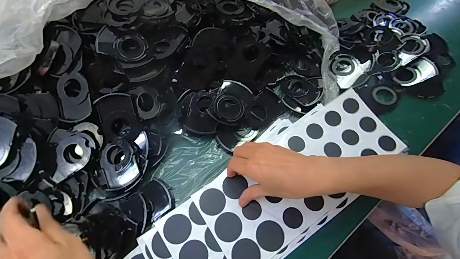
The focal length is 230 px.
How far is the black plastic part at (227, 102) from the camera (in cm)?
40.0
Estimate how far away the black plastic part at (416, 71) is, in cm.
44.3
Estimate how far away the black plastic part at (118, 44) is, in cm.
37.8
